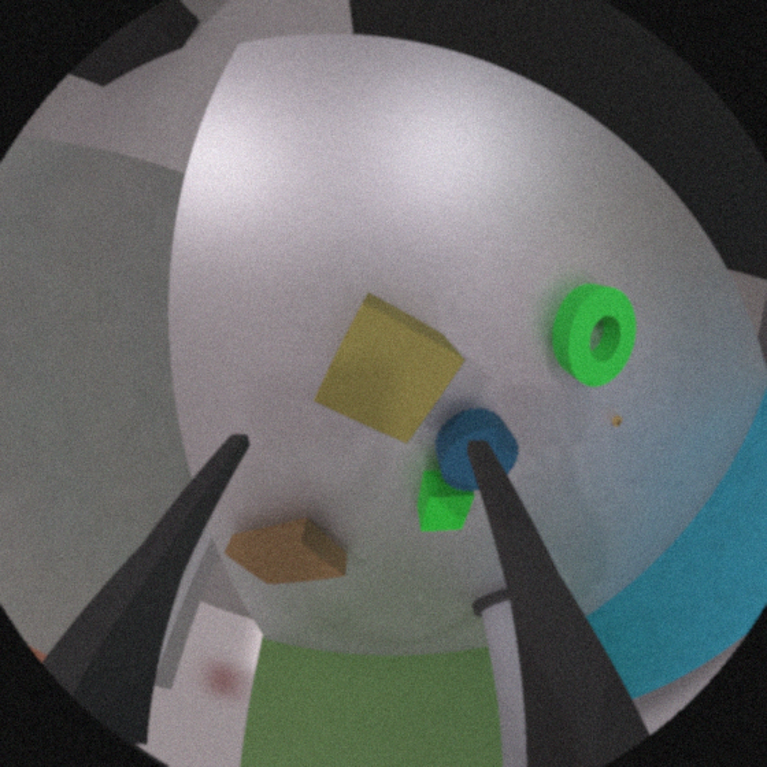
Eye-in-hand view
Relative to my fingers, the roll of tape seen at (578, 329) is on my right.
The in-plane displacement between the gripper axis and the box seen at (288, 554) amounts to 8 centimeters left and 17 centimeters down.
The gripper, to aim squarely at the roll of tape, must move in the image up.
